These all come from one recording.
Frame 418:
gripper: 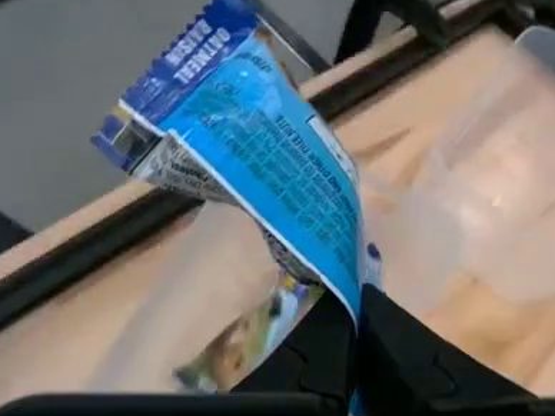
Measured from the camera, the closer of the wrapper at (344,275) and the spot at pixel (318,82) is the wrapper at (344,275).
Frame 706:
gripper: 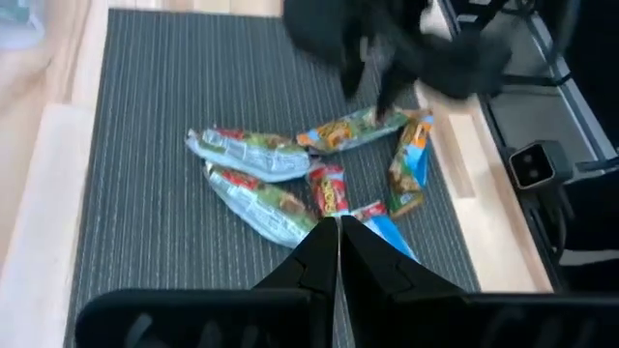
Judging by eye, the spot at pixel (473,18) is 0.666 metres from the camera.
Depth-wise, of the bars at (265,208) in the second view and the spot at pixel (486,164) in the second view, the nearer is the bars at (265,208) in the second view.
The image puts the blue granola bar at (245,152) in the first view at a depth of 0.088 metres.
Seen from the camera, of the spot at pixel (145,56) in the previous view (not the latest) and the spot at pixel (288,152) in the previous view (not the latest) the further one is the spot at pixel (145,56) in the previous view (not the latest).
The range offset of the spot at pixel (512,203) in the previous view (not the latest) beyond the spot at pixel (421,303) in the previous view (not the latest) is 0.051 metres.
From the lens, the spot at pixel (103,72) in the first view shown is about 1.503 metres away.
